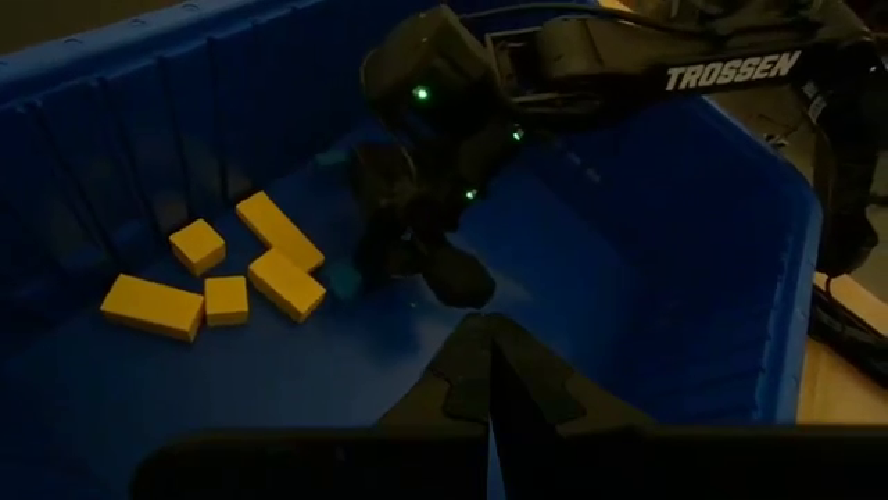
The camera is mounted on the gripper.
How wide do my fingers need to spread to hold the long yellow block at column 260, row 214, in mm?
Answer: roughly 30 millimeters
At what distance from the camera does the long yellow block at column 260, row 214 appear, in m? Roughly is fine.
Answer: roughly 0.40 meters
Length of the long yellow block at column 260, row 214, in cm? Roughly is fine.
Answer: roughly 9 centimeters
